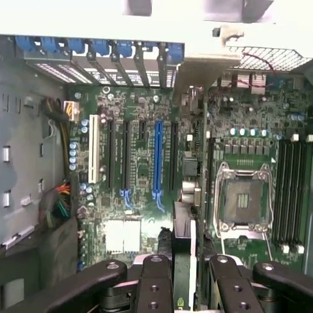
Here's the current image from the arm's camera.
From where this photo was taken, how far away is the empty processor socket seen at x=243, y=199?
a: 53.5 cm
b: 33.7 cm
b
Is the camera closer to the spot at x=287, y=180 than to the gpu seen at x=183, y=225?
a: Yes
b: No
b
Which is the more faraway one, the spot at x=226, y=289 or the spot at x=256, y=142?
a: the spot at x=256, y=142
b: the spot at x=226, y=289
a
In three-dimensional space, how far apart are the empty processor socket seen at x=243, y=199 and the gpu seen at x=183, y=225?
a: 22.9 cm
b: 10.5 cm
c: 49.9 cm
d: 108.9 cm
a
